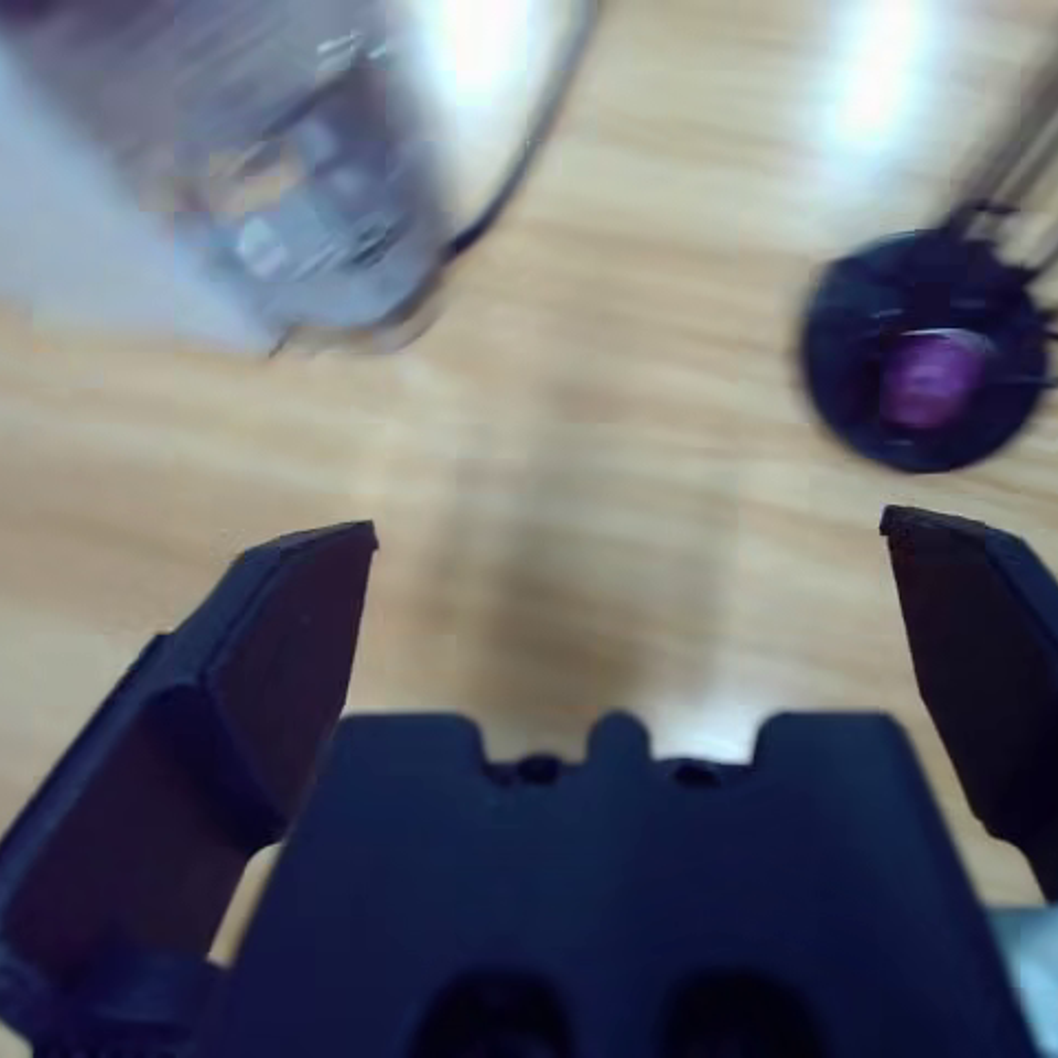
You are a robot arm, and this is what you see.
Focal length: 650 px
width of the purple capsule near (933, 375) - 3.2 cm.
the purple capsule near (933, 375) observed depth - 24.5 cm.
